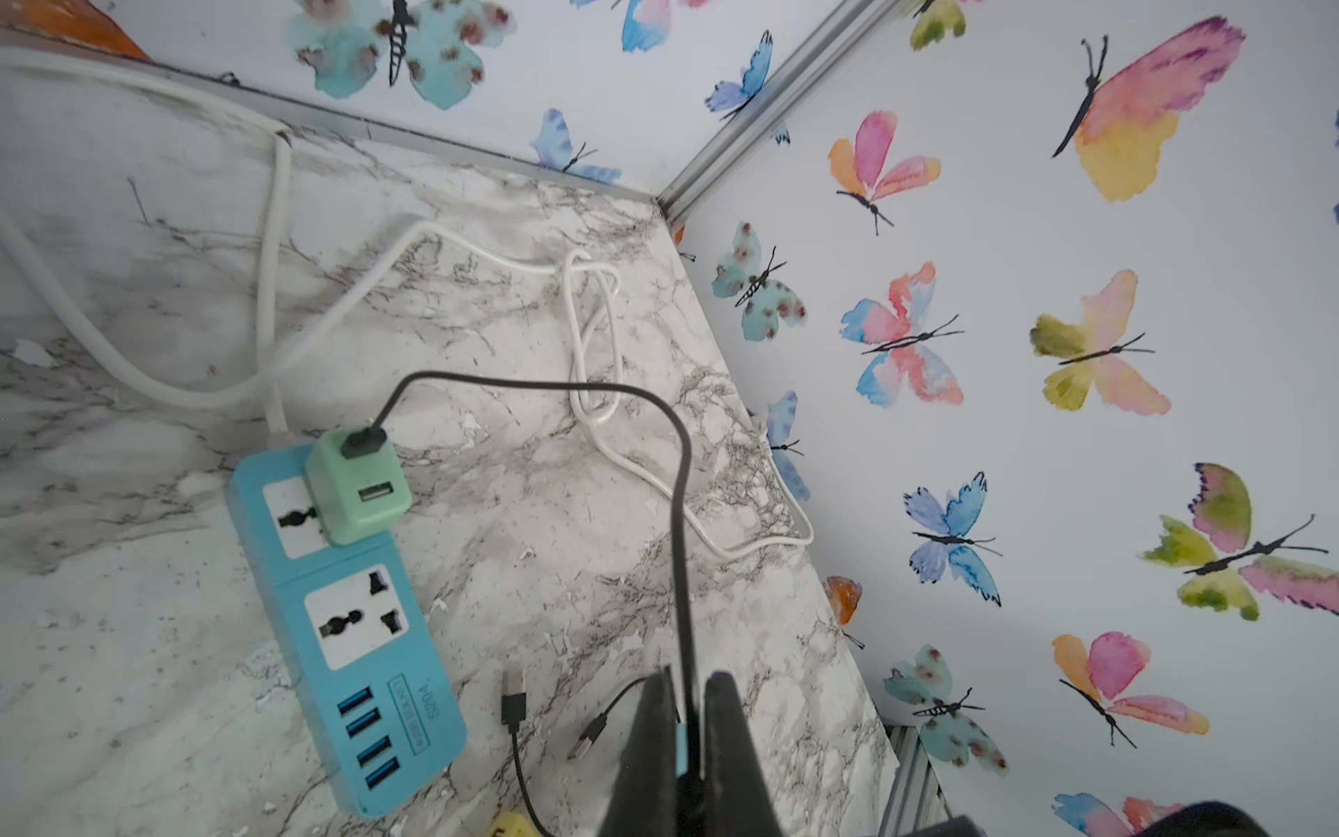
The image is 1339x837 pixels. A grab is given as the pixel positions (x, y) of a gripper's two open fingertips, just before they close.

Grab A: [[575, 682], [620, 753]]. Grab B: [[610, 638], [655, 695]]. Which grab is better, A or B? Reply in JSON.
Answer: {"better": "A", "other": "misses"}

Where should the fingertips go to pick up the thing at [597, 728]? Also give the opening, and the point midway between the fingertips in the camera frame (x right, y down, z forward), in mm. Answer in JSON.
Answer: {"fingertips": [[589, 693], [612, 732]], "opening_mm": 30, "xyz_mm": [-51, 182, 318]}

